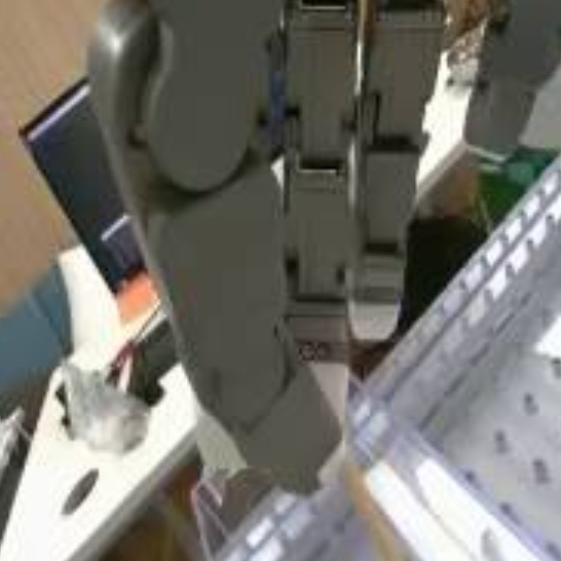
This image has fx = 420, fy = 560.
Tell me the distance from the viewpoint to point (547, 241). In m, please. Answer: 0.32 m
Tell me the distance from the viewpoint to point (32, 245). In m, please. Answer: 2.36 m
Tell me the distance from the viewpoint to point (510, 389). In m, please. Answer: 0.26 m
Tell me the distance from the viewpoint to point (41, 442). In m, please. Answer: 0.87 m
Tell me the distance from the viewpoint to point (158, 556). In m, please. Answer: 1.71 m
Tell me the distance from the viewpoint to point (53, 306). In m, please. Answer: 2.17 m
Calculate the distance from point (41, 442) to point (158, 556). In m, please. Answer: 1.02 m
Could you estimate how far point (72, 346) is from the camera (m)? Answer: 2.19 m
